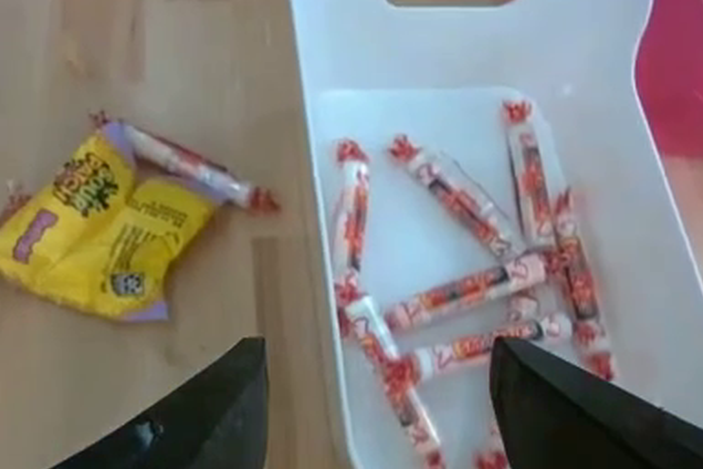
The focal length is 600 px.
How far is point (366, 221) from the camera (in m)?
0.254
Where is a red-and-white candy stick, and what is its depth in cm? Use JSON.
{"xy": [492, 283], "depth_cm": 23.6}
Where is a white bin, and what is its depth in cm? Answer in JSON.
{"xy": [413, 70], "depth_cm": 27.2}
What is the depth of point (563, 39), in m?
0.256
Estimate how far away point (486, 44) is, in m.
0.262
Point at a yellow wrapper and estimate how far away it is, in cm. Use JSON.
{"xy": [84, 247], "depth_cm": 21.8}
